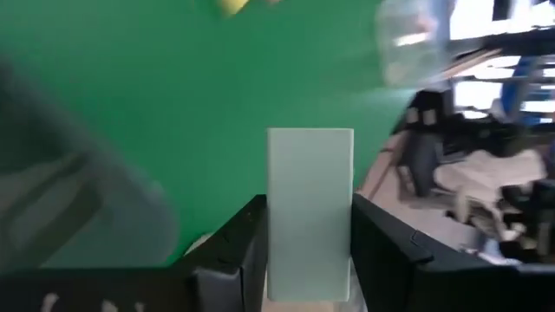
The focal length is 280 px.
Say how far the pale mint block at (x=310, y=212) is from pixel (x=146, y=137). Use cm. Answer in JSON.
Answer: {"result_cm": 15.1}
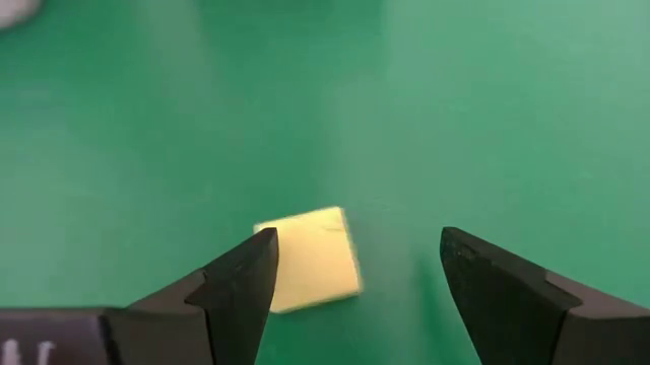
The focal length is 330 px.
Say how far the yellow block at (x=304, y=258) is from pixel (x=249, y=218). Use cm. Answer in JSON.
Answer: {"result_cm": 3.3}
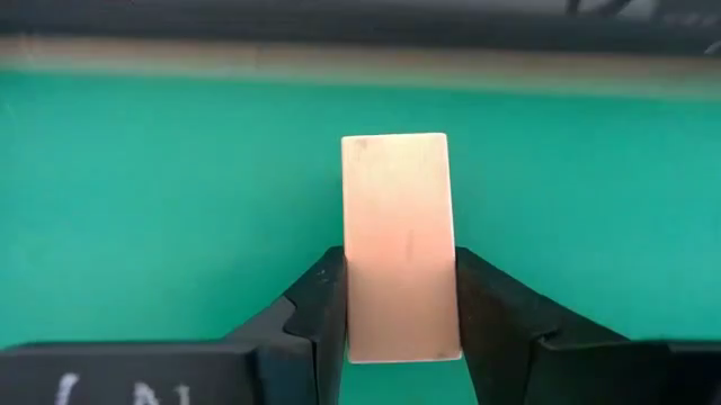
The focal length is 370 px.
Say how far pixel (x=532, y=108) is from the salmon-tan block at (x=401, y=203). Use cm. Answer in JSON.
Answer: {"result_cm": 9.4}
